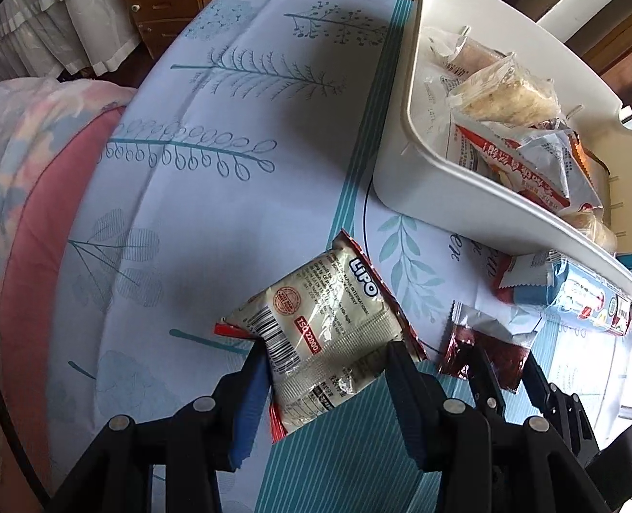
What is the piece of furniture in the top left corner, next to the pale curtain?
A brown wooden cabinet with drawers
Depth estimate for the cream Lipo snack packet seen at (321, 328), please. In centimeters, please. Answer in JSON.
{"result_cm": 10.9}
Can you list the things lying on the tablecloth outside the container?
A cream and red packet, a small dark red-brown packet, a blue and white packet
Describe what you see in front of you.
I'm looking down at a pale blue tablecloth printed with leafy sprigs and teal stripes, with several snack packets lying on it. A white container holding more wrapped food is at the upper right, and black gripper parts reach in from the bottom. Pink and patterned fabric is at the left, with a curtain and wooden furniture behind it.
Please estimate how far the cream Lipo snack packet seen at (321, 328) lies from the point seen at (503, 95). In centimeters, please. Answer in JSON.
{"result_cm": 17.9}
